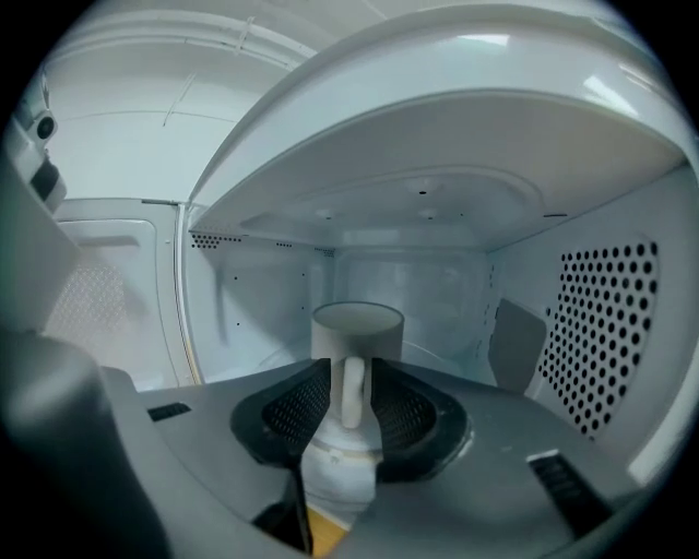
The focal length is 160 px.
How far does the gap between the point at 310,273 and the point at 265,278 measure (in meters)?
0.100

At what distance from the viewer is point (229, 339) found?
0.180 metres

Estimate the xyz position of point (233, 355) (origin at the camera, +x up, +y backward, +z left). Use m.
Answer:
(-0.101, -0.182, 0.156)

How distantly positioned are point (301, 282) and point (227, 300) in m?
0.137

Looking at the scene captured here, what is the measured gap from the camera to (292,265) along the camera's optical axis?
27.3 centimetres

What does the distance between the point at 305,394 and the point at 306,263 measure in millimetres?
252

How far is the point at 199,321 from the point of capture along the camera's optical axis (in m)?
0.143

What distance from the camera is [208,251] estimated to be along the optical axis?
0.484 feet

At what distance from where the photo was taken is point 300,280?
294 millimetres

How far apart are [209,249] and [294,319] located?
7.23 inches

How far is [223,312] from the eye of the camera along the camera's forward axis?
6.78 inches

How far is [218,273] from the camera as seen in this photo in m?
0.163

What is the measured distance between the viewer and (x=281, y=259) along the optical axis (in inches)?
9.82

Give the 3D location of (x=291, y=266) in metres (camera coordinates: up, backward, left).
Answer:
(0.022, -0.270, 0.101)

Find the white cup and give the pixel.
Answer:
(357, 321)

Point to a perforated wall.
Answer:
(612, 328)
